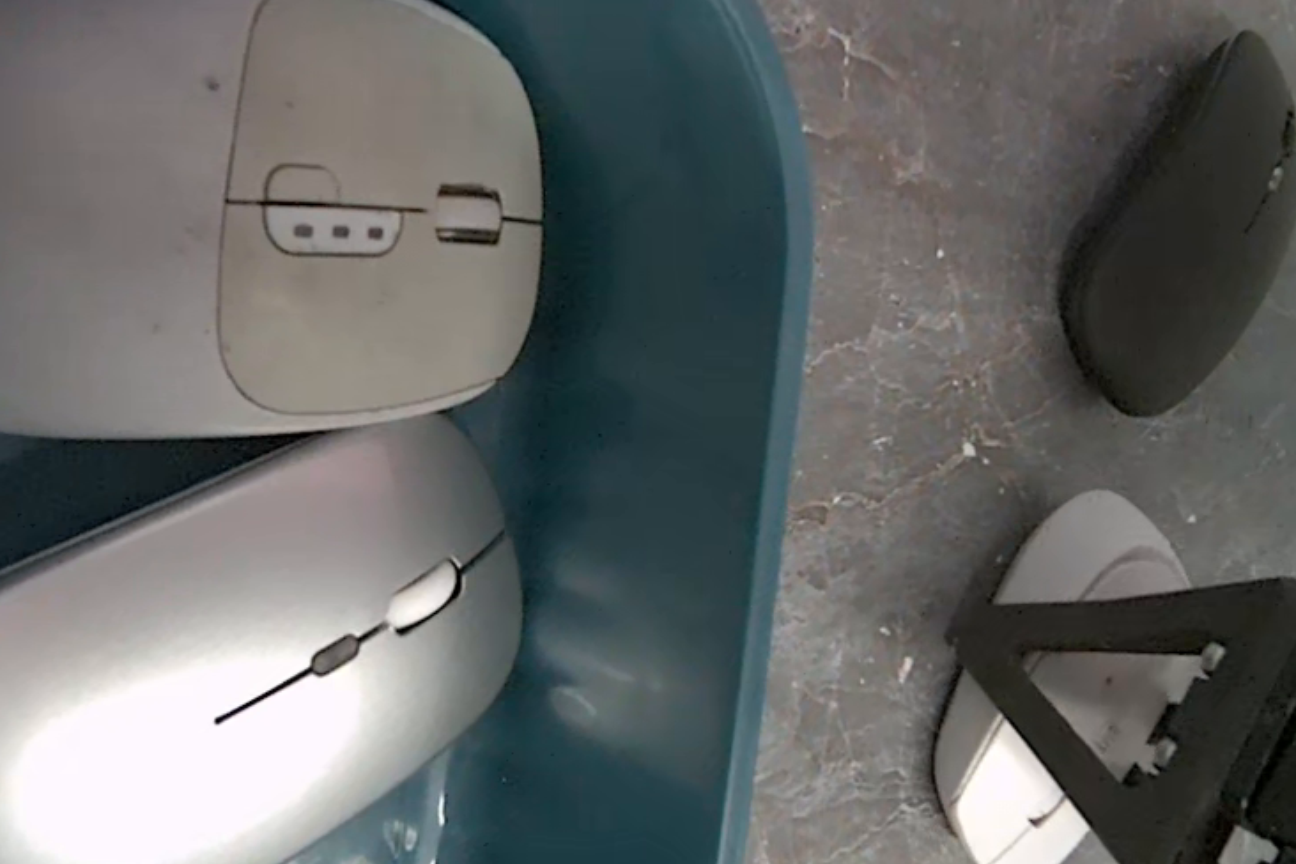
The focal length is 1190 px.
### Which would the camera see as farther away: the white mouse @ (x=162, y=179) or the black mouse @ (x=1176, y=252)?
The black mouse is further away.

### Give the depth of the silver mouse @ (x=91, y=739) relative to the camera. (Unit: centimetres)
Around 16.3 cm.

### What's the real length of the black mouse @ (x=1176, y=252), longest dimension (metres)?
Roughly 0.097 m at its longest.

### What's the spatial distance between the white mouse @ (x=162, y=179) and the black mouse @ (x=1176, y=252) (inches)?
It comes to 10.5 in.

